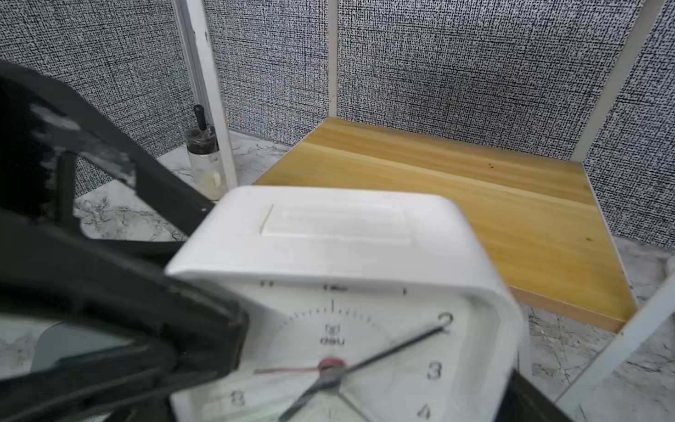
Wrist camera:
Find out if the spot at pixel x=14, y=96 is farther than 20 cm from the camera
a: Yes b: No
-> b
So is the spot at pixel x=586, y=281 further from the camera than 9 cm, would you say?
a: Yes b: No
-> a
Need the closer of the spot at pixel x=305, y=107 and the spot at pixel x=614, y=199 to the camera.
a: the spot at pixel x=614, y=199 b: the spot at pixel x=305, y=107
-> a
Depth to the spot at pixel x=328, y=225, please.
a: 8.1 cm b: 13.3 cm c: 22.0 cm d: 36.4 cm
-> a
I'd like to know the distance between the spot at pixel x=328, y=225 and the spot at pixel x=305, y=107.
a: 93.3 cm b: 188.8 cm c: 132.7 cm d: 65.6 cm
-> d
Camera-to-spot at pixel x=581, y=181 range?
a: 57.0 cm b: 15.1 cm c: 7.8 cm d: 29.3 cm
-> d
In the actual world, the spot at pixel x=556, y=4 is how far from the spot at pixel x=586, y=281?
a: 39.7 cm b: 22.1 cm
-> a
